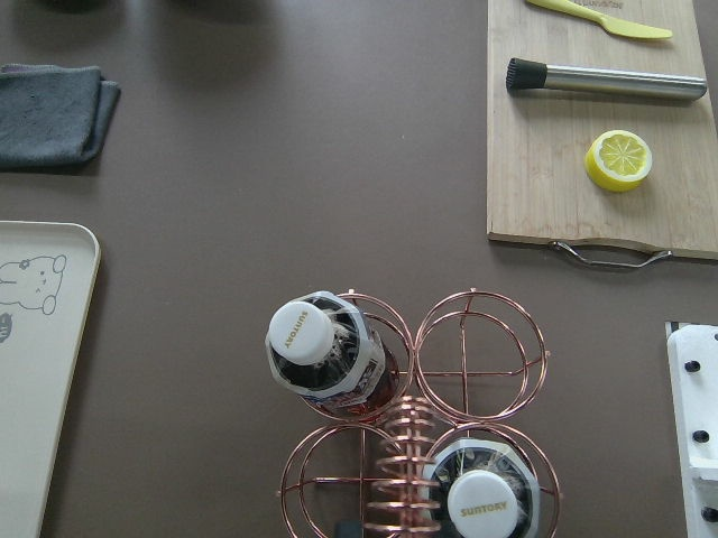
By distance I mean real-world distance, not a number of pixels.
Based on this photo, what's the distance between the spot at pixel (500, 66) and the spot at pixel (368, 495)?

Looks like 46.7 cm.

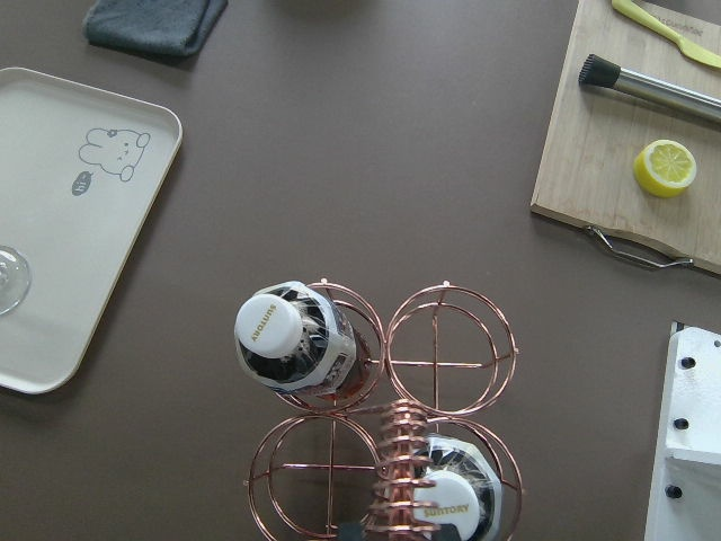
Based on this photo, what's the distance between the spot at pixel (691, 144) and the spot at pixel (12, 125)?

Looks like 74.2 cm.

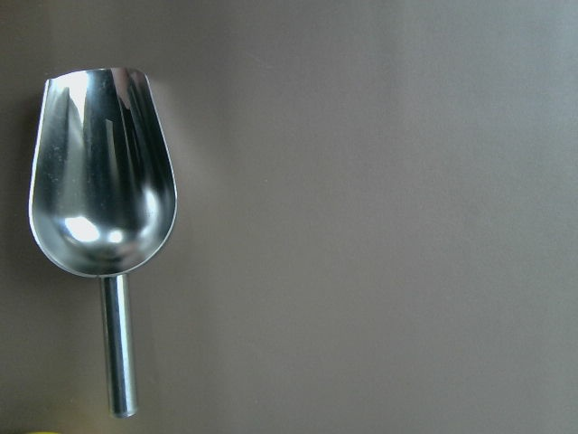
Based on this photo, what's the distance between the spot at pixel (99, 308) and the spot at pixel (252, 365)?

Looks like 12.9 cm.

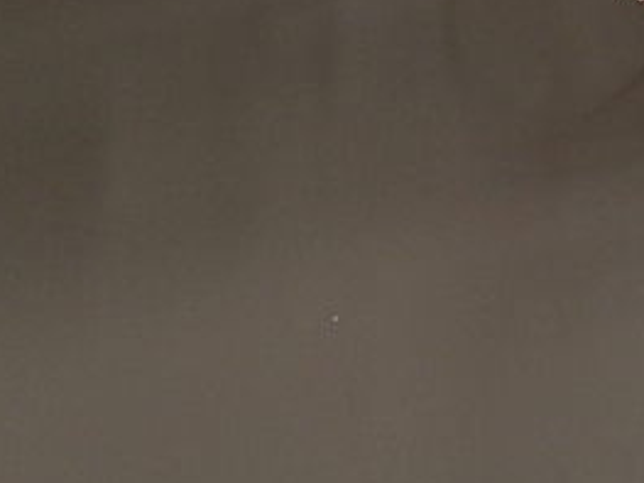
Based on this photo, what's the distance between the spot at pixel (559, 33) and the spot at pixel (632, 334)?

Looks like 11.8 cm.

